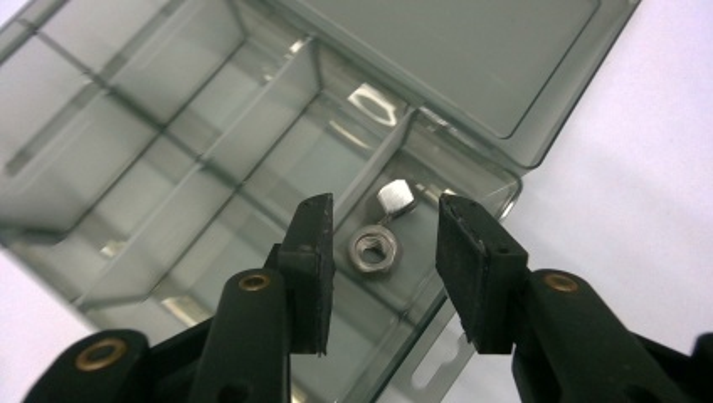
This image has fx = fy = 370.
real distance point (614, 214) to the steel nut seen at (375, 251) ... 112 mm
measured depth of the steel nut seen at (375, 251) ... 162 mm
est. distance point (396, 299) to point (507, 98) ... 108 mm
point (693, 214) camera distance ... 168 mm
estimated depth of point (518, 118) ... 171 mm
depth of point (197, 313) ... 158 mm
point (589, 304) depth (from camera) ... 62 mm
